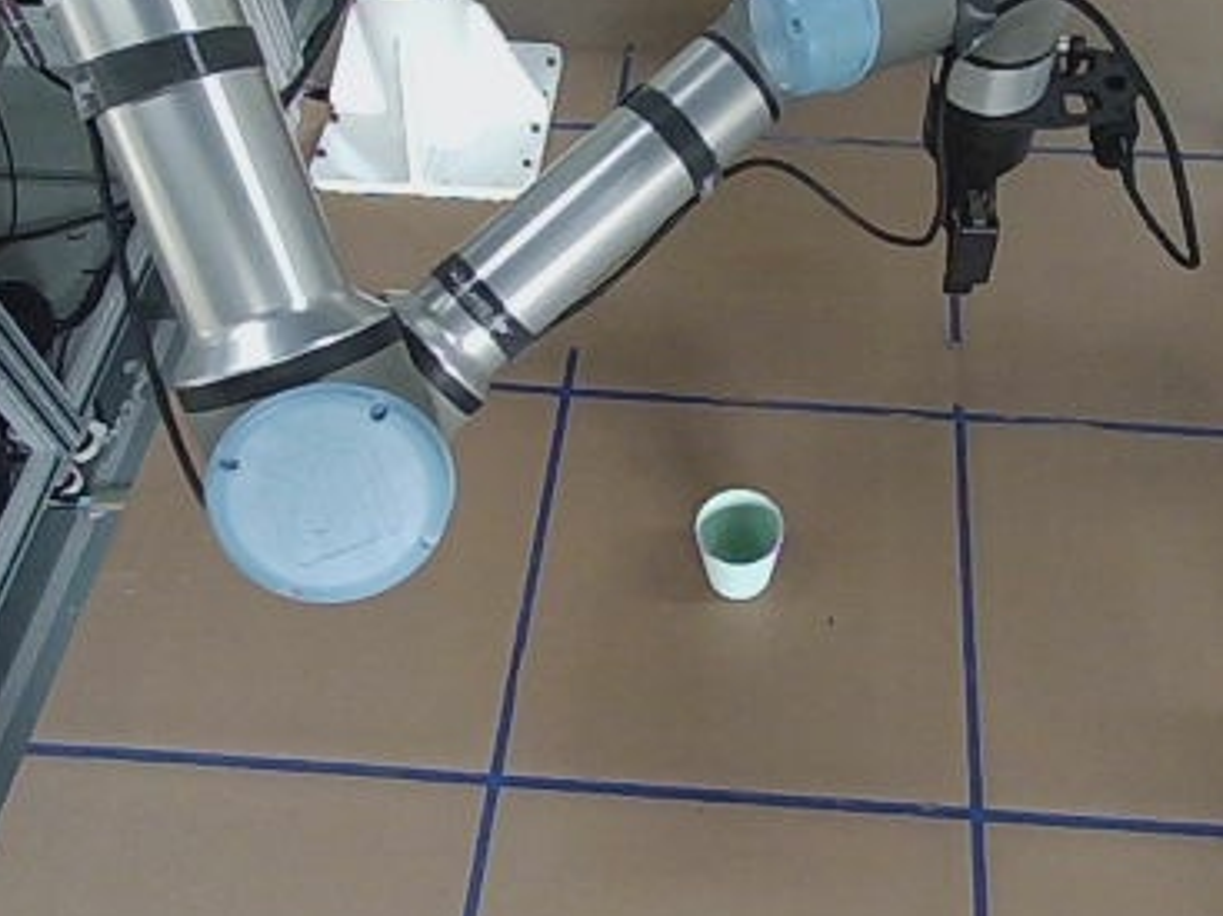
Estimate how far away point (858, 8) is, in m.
0.66
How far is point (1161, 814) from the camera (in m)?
1.01
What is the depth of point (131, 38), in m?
0.56
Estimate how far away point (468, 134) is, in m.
1.44
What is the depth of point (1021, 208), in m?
1.41
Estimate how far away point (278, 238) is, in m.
0.60
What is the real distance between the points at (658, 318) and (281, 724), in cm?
54.6
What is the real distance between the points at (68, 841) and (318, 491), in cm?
59.6
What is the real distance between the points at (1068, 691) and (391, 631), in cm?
59.8
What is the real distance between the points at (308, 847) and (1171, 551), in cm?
80.2
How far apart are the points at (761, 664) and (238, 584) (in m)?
0.48
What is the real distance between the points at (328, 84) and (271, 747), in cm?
80.4
